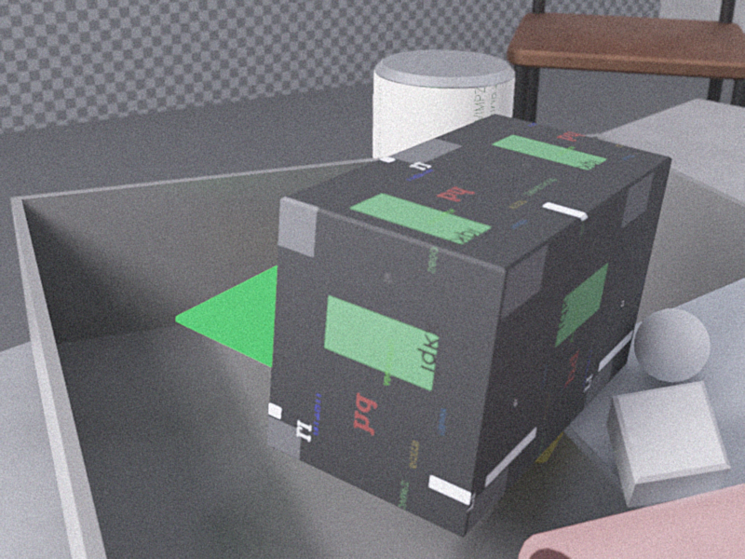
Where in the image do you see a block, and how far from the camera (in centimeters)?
(666,443), 29.1 centimeters

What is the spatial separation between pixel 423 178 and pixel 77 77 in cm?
285.7

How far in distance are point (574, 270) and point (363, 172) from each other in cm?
6.5

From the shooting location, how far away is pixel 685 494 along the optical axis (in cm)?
30.4

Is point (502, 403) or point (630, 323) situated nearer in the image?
point (502, 403)

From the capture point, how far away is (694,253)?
47.6 cm

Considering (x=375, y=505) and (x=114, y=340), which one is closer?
(x=375, y=505)

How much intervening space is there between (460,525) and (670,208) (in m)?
0.271

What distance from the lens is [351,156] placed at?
2.736 m

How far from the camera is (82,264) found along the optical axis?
45.9 cm

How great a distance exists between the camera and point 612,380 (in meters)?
0.357

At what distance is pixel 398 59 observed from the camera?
54.0cm

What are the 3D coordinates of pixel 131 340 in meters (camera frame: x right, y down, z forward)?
(-0.113, 0.029, 0.474)

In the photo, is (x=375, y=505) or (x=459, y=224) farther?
(x=375, y=505)

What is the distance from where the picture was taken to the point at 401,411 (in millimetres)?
264

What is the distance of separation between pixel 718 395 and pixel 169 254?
0.254m

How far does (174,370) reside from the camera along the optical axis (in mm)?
449

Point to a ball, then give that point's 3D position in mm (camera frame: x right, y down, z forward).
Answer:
[671,345], at (99, 22, 336)

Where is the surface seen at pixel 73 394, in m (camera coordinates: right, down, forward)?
(-0.127, 0.049, 0.429)
